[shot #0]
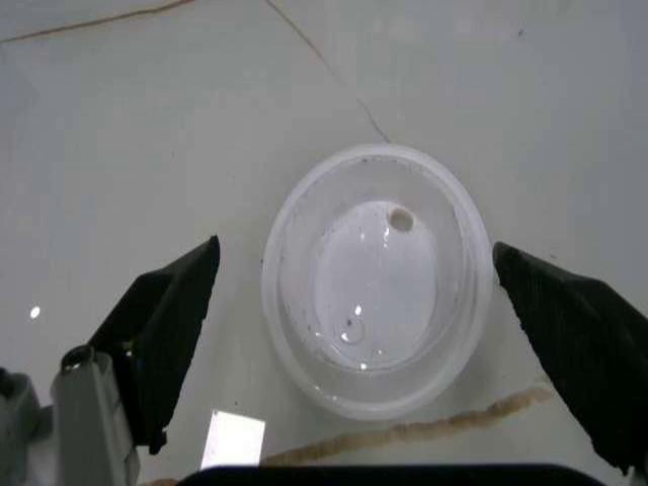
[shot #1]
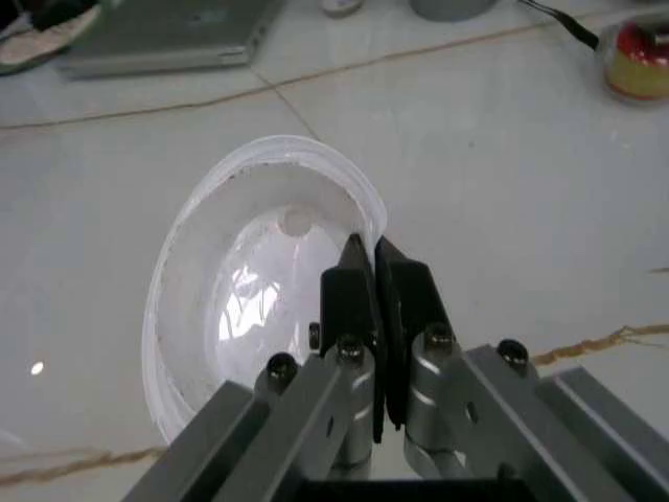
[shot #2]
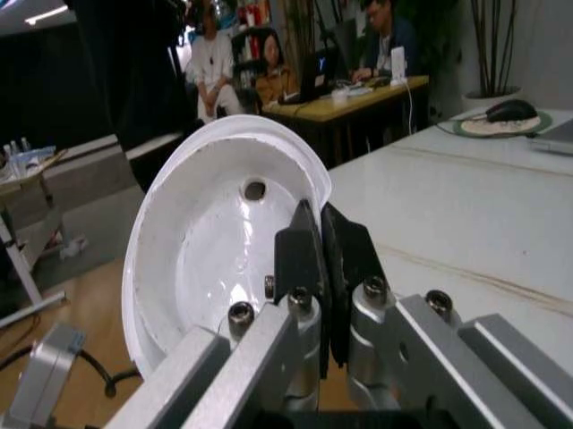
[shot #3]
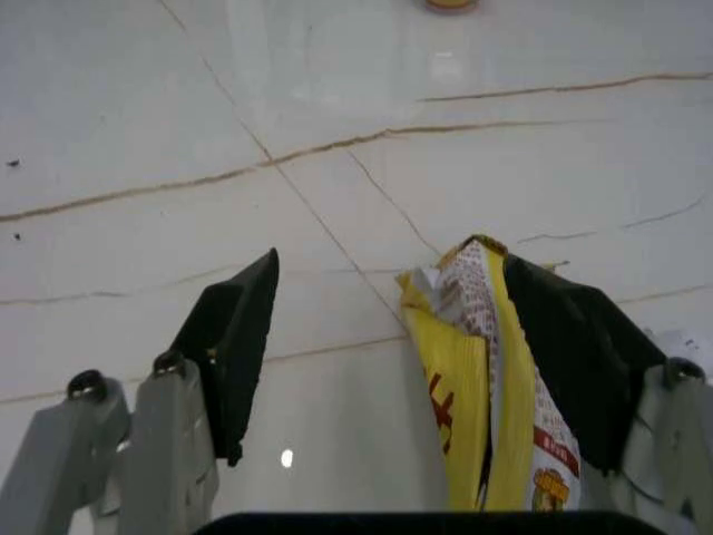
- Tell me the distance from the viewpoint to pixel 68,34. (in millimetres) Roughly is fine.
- 335 mm.
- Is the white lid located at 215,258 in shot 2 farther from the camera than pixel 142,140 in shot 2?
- Nope.
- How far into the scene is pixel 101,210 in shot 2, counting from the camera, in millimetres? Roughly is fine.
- 3632 mm.
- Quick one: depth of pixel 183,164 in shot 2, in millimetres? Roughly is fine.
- 163 mm.
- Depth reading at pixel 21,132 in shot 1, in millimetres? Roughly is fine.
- 440 mm.
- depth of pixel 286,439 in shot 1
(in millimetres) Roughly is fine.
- 64 mm.
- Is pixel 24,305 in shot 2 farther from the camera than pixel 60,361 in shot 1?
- Yep.
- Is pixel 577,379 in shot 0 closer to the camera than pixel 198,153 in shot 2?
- Yep.
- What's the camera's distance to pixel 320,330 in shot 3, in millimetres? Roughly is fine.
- 168 mm.
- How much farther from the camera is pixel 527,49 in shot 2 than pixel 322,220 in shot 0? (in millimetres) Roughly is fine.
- 1957 mm.
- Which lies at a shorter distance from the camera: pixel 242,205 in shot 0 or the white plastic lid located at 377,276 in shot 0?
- The white plastic lid located at 377,276 in shot 0.
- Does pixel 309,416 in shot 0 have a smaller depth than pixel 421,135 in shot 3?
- Yep.
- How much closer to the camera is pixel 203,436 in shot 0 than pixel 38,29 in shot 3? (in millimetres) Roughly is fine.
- 199 mm.
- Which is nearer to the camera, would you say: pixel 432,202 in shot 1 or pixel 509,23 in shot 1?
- Pixel 432,202 in shot 1.
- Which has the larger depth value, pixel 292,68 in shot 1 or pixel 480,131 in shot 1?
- Pixel 292,68 in shot 1.
